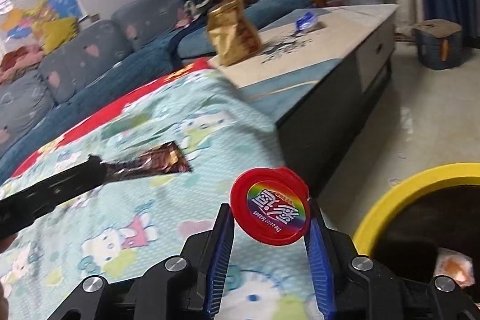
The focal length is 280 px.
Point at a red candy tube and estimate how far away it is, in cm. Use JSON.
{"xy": [270, 205], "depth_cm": 11.0}
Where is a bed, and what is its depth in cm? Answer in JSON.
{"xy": [156, 220], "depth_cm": 27.8}
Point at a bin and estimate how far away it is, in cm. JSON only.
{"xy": [472, 175], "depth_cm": 26.3}
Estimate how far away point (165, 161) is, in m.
0.185
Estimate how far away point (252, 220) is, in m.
0.109
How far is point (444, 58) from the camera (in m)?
1.334
